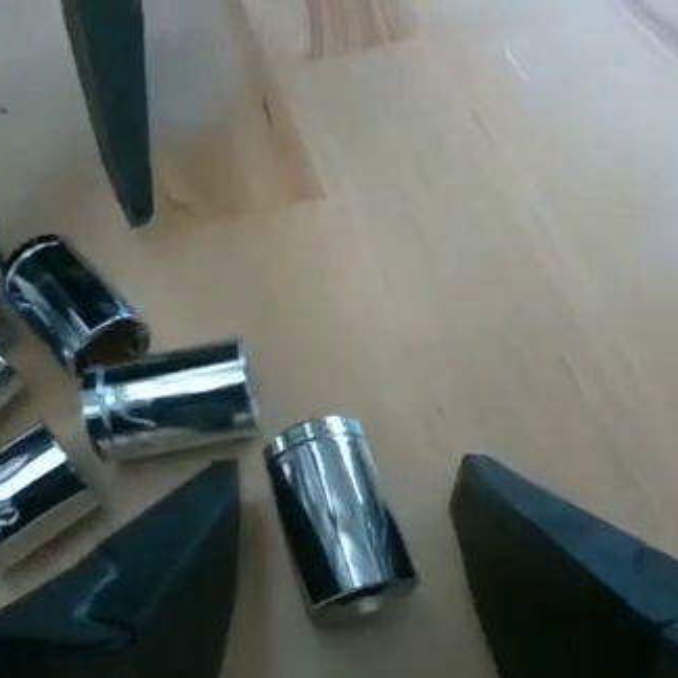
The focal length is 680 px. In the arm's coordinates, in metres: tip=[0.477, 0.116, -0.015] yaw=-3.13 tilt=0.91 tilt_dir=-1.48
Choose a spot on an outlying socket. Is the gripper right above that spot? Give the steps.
Outlying socket: at (340, 515)
Going straight down, the gripper lands at: (374, 486)
Gap right in the picture ≈ -0.005 m
Gap up in the picture ≈ -0.009 m
Picture right, in the arm's axes = (cos(yaw), sin(yaw)) = (cos(-3.13), sin(-3.13)) = (-1.000, -0.012)
Picture up, in the arm's axes = (-sin(yaw), cos(yaw)) = (0.012, -1.000)
Move = gap right × picture right + gap up × picture up = -0.005 × (-1.000, -0.012) + (-0.009) × (0.012, -1.000) = (0.005, 0.009) m
New position = tip + move = (0.477, 0.116) + (0.005, 0.009) = (0.482, 0.125) m
Length of the move = √(0.005² + 0.009²) = 0.010 m
Lined up (within 0.02 m)? 0.010 < 0.02, so yes
